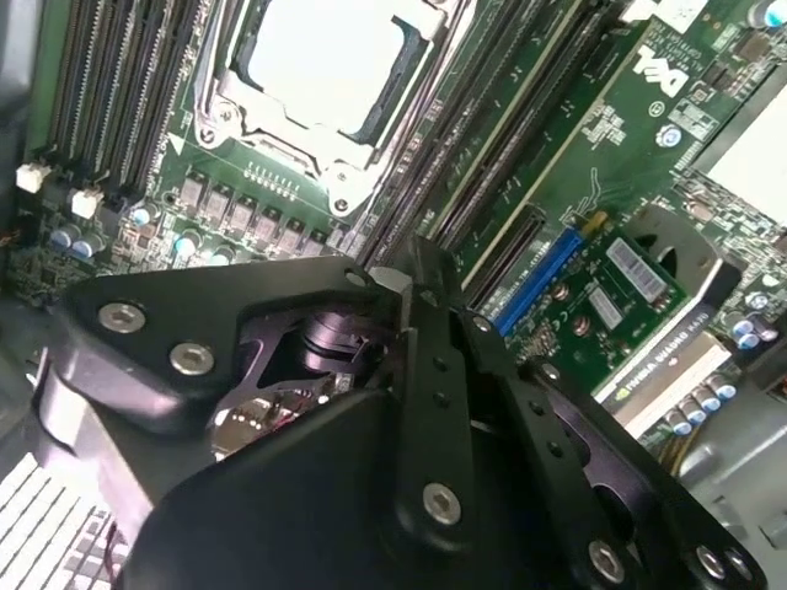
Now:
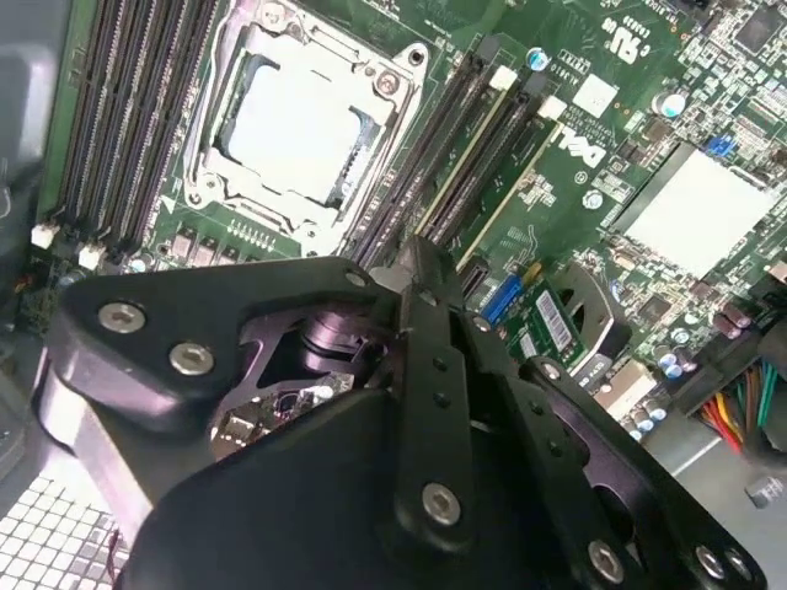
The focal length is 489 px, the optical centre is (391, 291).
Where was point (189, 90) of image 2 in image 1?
[202, 1]
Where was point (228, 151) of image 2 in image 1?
[247, 75]
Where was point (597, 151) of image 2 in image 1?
[677, 76]
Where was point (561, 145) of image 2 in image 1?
[636, 69]
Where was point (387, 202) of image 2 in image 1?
[431, 139]
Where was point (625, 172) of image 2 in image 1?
[708, 102]
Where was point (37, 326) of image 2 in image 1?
[26, 291]
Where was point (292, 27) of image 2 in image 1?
out of view
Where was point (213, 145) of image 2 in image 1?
[230, 68]
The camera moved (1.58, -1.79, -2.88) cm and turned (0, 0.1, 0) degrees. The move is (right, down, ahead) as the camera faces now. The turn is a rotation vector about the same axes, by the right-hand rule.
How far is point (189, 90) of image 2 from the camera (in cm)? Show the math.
Match in image 1: (202, 1)
Lens distortion: small
With the camera's turn undone = (202, 1) rotated by (0, -0.1, 0) degrees = (201, 1)
Shift in y = 1 − 90 = -89 px
Pixels from centre = 1 − 291 = -290 px
Depth = (focal length × move down − pixels from centre × move ahead) / shift = (489 × (-1.79) − (-290) × (-2.88)) / (-89) = (-875.31 − 835.2) / (-89) = -1710.51 / (-89) = 19.2 cm
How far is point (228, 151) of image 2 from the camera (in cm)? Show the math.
Match in image 1: (247, 75)
Lens distortion: small
With the camera's turn undone = (247, 75) rotated by (0, -0.1, 0) degrees = (246, 75)
Shift in y = 75 − 151 = -76 px
Pixels from centre = 75 − 291 = -216 px
Depth = (focal length × move down − pixels from centre × move ahead) / shift = (489 × (-1.79) − (-216) × (-2.88)) / (-76) = (-875.31 − 622.08) / (-76) = -1497.39 / (-76) = 19.7 cm
